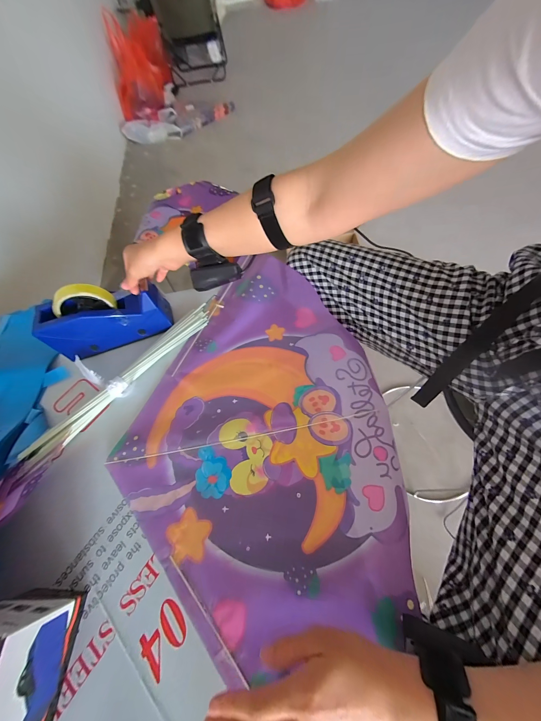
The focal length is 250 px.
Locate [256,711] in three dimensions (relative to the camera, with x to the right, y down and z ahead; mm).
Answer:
(-11, 296, 211)

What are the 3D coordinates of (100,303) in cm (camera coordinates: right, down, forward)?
(-29.5, -9.9, 43.5)

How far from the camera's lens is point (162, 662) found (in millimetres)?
288

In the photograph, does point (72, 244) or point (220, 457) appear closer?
point (220, 457)

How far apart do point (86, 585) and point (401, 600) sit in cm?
39.9

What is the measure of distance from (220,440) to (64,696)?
31.2 cm

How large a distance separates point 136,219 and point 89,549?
1779 mm

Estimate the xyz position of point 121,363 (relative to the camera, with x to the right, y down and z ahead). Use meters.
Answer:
(-0.292, 0.006, 0.492)

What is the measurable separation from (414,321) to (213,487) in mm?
398

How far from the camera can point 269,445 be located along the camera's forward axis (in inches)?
15.15

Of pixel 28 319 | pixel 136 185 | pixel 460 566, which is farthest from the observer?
pixel 136 185

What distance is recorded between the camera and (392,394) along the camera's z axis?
848mm

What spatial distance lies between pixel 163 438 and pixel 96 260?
76.86 inches

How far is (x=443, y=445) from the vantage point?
77.2cm

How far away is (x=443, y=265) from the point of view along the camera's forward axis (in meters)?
0.41

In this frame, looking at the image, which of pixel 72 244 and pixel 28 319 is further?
pixel 72 244

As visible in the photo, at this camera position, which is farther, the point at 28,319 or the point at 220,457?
the point at 28,319

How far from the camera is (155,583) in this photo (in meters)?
0.32

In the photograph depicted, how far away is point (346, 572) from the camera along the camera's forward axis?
308 mm

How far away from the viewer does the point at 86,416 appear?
1.372 feet

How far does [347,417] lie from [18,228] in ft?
7.51

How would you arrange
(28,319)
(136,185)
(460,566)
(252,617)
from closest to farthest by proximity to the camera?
(252,617) < (460,566) < (28,319) < (136,185)

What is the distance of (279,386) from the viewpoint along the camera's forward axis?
1.420ft
